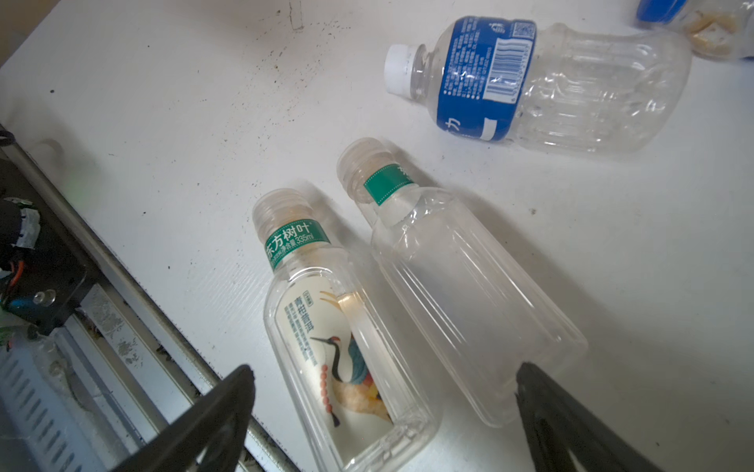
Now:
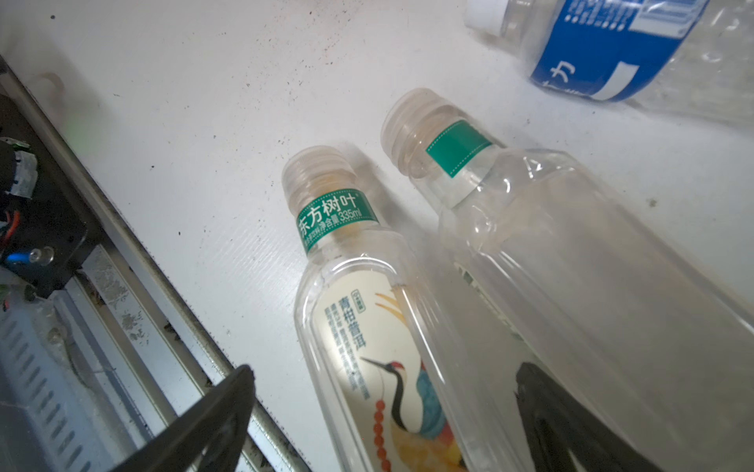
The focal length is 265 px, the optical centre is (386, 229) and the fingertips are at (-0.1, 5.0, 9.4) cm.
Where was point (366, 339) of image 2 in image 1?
[313, 324]
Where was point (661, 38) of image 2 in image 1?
[503, 104]
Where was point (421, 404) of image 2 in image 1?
[352, 362]
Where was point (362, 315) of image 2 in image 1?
[310, 308]
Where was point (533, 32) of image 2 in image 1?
[430, 98]
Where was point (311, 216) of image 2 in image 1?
[274, 243]
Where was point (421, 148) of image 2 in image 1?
[358, 184]
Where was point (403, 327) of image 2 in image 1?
[340, 312]
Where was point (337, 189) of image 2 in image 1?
[294, 220]
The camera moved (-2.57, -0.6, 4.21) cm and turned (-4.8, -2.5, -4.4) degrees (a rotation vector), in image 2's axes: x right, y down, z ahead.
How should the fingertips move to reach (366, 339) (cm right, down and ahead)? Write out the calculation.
Same point in image 1: (313, 324)
Lens distortion: small
Without the rotation = (313, 324) rotated by (4.8, 2.5, 4.4) degrees = (321, 294)
Shift in x = 321 − 366 = -45 px
Pixels from centre = 321 − 386 = -65 px
Depth = (focal length × move right − pixels from centre × move ahead) / shift = (265 × (-2.57) − (-65) × 4.21) / (-45) = (-681.05 − (-273.65)) / (-45) = -407.4 / (-45) = 9.1 cm
Right of the camera ≈ -0.7 cm
Down from the camera ≈ 3.5 cm
Offset = (right, down, depth) − fingertips = (-0.7, 3.5, 9.1) − (-0.1, 5.0, 9.4) = (-0.6, -1.5, -0.3) cm
If I closed now, would that point be between the fingertips? maybe
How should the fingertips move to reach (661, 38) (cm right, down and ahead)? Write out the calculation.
Same point in image 1: (503, 104)
Lens distortion: small
Without the rotation = (503, 104) rotated by (4.8, 2.5, 4.4) degrees = (533, 83)
Shift in x = 533 − 661 = -128 px
Pixels from centre = 533 − 386 = 147 px
Depth = (focal length × move right − pixels from centre × move ahead) / shift = (265 × (-2.57) − 147 × 4.21) / (-128) = (-681.05 − 618.87) / (-128) = -1299.92 / (-128) = 10.2 cm
Right of the camera ≈ 10.7 cm
Down from the camera ≈ -6.9 cm
Offset = (right, down, depth) − fingertips = (10.7, -6.9, 10.2) − (-0.1, 5.0, 9.4) = (10.8, -11.9, 0.8) cm
If I closed now, would that point be between the fingertips? no
